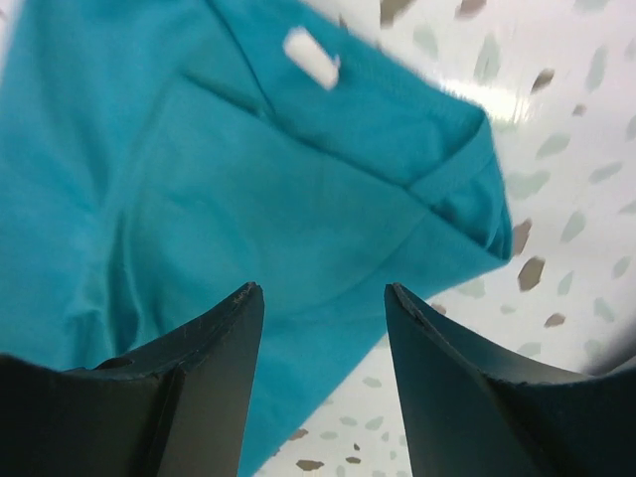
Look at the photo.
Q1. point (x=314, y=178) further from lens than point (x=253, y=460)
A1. no

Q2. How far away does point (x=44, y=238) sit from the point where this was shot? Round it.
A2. 9 inches

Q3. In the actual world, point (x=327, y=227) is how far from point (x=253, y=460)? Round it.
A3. 7 inches

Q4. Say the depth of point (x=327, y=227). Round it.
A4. 8 inches

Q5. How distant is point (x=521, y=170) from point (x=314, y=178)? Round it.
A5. 4 inches

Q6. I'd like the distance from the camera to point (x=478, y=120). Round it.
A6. 7 inches

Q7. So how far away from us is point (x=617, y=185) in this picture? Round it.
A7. 8 inches

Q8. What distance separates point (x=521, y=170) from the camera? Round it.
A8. 8 inches

